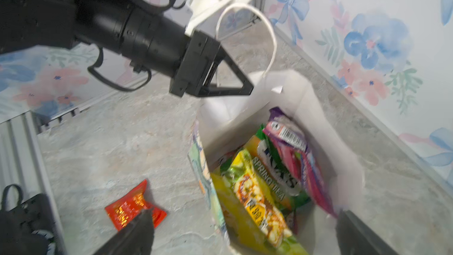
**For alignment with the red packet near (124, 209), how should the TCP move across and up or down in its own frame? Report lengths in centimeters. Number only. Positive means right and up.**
(-23.5, -25.9)

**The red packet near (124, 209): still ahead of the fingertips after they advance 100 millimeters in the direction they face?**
Yes

